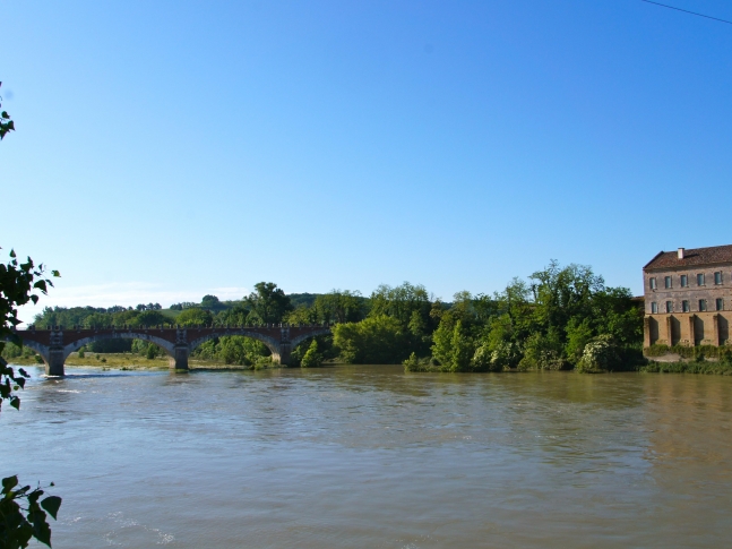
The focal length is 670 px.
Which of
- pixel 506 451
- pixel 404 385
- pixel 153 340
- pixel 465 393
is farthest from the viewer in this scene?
pixel 153 340

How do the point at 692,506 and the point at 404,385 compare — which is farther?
the point at 404,385

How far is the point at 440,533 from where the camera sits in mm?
13134

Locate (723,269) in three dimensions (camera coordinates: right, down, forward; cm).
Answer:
(2857, -36, 5327)

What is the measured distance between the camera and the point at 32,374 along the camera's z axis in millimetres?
66282

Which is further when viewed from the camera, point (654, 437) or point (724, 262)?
point (724, 262)

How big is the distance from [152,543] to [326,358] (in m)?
65.8

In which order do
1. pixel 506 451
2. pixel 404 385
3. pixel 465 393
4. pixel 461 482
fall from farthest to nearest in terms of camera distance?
pixel 404 385 > pixel 465 393 > pixel 506 451 > pixel 461 482

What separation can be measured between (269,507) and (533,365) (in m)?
47.6

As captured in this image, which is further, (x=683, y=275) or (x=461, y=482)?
(x=683, y=275)

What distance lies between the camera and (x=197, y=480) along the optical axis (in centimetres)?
1787

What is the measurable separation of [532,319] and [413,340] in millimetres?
18206

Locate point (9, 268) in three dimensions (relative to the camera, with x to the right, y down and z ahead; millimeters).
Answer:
(-2606, -41, 4960)

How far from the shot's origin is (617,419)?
27617 mm

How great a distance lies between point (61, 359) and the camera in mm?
61703

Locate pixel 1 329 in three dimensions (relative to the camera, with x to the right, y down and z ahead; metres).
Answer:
(-2.45, 0.37, 4.56)

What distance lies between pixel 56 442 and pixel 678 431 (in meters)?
22.5

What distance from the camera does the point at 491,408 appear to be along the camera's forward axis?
31.7 metres

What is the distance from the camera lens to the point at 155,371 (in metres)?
67.3

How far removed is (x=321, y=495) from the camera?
1608cm

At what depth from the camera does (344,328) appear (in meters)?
76.7

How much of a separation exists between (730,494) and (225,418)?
20.9m

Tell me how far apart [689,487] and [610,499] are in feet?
8.43
